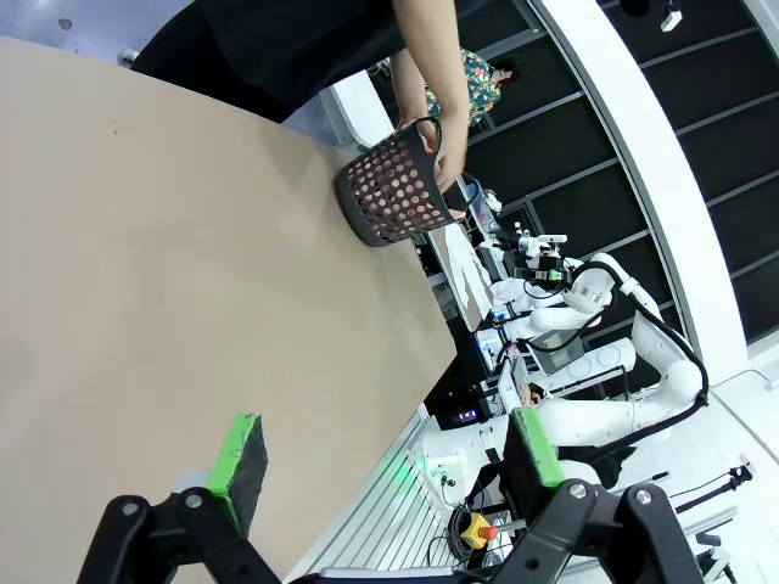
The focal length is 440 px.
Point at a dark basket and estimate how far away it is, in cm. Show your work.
Location: (391, 200)
Edge pixels: (382, 142), (412, 234)
Apparent size = √((412 − 382)² + (234 − 142)²) = 97 px
Actual size ≈ 20.1 cm
Distance = focal length × actual size ÷ apparent size = 440 × 20.1 ÷ 97 = 91.2 cm
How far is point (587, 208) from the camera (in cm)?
467.2
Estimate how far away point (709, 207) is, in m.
3.824
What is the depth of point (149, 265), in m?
0.378
